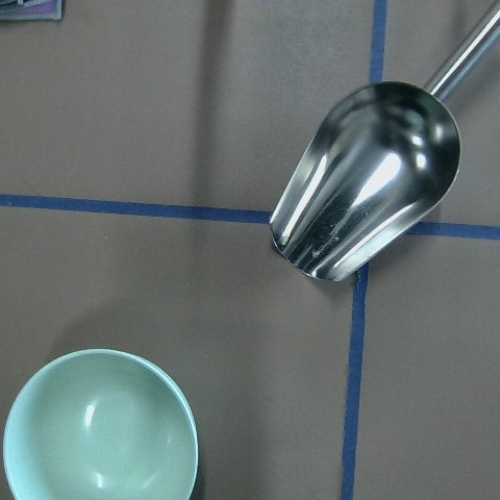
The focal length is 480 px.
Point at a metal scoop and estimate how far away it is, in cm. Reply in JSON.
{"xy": [377, 166], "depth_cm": 34.4}
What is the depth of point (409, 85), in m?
0.320
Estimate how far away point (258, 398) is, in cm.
36.9
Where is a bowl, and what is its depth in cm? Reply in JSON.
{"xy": [102, 427], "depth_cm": 38.1}
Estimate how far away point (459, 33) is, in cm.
36.7
